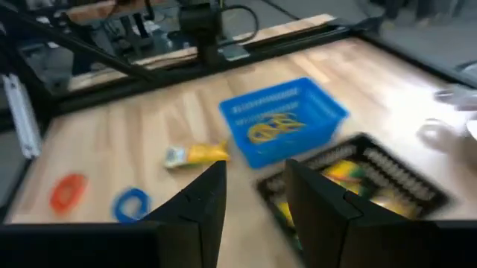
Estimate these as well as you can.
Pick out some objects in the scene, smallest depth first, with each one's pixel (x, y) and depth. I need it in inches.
- black tray: [382, 168], 11.3 in
- blue ring: [133, 193], 13.2 in
- red ring: [69, 190], 14.0 in
- blue plastic basket: [313, 106], 15.7 in

